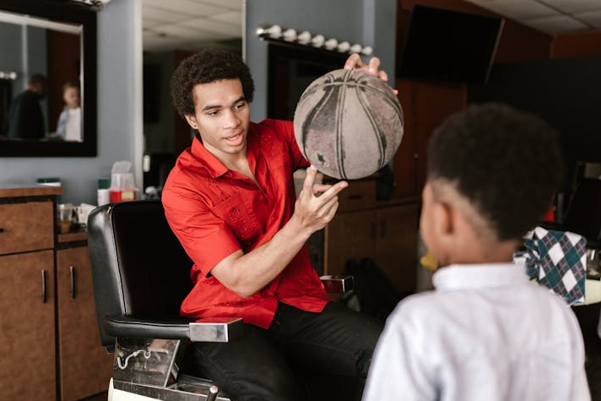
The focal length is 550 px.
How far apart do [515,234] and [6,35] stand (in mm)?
2525

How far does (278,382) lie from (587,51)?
758 centimetres

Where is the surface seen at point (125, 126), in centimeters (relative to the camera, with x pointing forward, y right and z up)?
(302, -96, 41)

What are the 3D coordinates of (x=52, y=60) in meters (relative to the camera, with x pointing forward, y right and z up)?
(2.72, -1.22, 0.69)

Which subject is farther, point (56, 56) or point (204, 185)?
point (56, 56)

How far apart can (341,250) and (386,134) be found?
240 centimetres

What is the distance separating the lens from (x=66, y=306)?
7.80ft

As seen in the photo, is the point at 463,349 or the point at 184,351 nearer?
the point at 463,349

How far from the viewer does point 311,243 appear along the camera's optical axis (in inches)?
138

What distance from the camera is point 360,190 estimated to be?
3.82 metres

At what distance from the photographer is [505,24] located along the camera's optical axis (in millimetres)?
6622

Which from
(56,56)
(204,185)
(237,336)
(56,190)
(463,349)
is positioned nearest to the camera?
(463,349)

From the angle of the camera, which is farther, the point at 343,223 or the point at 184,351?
the point at 343,223

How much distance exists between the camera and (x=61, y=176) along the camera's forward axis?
2.77 metres

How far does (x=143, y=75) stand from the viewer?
3.03 metres

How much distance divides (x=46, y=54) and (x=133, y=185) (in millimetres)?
769

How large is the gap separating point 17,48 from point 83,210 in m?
0.83

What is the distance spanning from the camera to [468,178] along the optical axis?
85cm

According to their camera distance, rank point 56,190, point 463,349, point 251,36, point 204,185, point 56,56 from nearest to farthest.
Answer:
point 463,349, point 204,185, point 56,190, point 56,56, point 251,36

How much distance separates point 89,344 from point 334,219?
1742mm

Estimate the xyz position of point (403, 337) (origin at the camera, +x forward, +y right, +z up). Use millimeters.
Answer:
(838, 156, -206)

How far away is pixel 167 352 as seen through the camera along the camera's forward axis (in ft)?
4.68

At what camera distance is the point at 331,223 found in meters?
3.61
